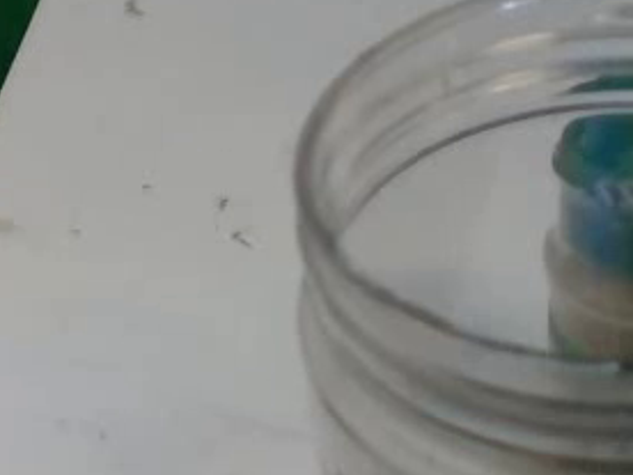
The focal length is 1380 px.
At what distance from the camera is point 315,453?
0.347 m

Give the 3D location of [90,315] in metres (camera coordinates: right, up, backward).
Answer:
(-0.066, -0.023, -0.400)

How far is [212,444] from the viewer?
35.4 cm

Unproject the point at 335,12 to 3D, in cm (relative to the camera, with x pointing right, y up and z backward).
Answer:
(0.7, 8.1, -51.1)

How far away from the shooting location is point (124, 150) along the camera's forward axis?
1.512ft

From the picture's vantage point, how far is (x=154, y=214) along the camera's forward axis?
43.3 centimetres

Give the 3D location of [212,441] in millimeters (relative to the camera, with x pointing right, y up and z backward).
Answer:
(-27, -53, -355)

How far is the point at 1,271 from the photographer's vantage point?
0.421 metres

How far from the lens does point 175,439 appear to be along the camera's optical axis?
0.358 metres

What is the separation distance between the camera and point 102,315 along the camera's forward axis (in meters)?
0.399

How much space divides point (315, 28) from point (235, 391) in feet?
0.592

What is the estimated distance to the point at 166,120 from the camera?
1.548 feet

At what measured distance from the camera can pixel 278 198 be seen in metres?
0.431

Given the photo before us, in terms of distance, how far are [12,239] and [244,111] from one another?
0.300 feet

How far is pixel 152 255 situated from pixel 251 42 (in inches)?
4.61
